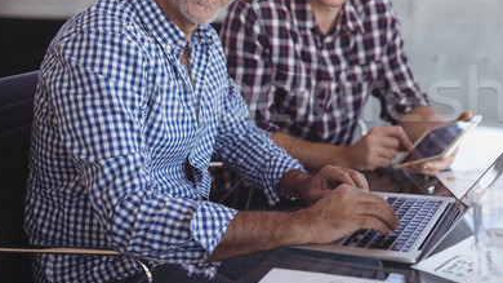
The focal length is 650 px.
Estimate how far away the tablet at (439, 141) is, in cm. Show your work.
Edges: (396, 163), (480, 122)
Actual size ≈ 22.9 cm
Size in the image = √((480 - 396)² + (163 - 122)²) = 93 px
Depth = focal length · actual size / size in the image = 650 · 22.9 / 93 = 160.1 cm
